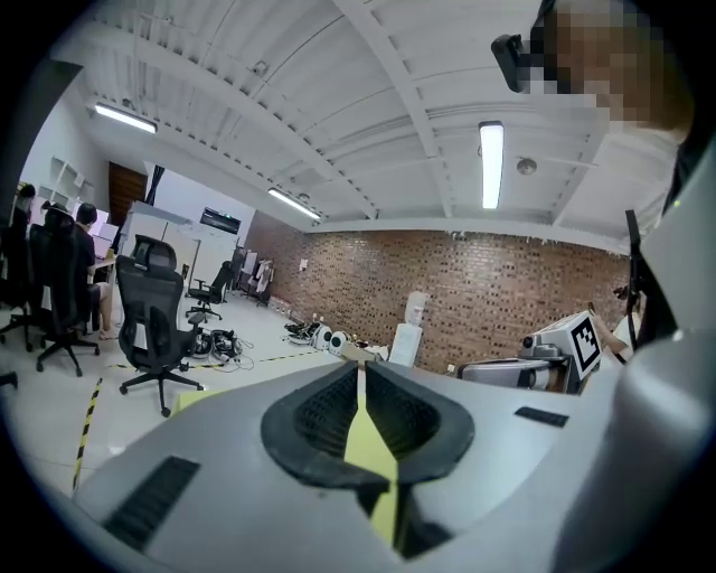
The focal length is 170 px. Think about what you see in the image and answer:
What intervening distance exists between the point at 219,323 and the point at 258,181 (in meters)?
2.82

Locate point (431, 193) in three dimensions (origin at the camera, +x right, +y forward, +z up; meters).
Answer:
(1.160, 2.383, 1.383)

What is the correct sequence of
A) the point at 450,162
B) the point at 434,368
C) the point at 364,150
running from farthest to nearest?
the point at 434,368, the point at 364,150, the point at 450,162

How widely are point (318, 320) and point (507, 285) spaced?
3.53 metres

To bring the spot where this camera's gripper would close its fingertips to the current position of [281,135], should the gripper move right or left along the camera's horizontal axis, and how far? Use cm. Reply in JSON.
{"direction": "left", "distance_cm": 94.9}

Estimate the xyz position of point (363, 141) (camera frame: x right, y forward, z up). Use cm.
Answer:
(6.0, 170.9, 168.2)

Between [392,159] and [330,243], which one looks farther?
[330,243]

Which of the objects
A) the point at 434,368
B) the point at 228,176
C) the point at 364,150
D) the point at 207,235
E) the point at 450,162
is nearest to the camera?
the point at 450,162

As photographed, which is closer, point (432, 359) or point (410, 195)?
point (432, 359)

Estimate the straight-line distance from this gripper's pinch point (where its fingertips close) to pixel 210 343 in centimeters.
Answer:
241.4

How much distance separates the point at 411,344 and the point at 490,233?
2.05m

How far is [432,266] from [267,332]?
3.09m

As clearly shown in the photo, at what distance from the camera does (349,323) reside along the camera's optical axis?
3.19 m

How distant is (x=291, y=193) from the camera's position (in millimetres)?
3371

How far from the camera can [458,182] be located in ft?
6.41

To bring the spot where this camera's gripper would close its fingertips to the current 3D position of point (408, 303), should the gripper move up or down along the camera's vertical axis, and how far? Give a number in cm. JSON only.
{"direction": "down", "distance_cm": 30.1}

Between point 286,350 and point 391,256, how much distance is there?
234.3 centimetres

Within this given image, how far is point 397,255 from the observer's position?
9.606 ft

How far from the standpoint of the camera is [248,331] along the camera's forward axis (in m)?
2.58

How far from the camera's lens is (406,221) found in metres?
2.94

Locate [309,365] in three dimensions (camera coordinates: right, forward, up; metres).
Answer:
(-0.666, 2.112, -1.168)

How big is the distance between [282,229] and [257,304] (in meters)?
2.69

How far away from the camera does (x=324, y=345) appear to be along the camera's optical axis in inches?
107.72

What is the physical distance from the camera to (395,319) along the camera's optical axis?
271.8 centimetres

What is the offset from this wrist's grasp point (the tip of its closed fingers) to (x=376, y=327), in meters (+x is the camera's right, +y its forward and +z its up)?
(0.312, 2.762, -0.774)

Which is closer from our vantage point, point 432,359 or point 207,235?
point 432,359

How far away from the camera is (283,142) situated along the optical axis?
168.7cm
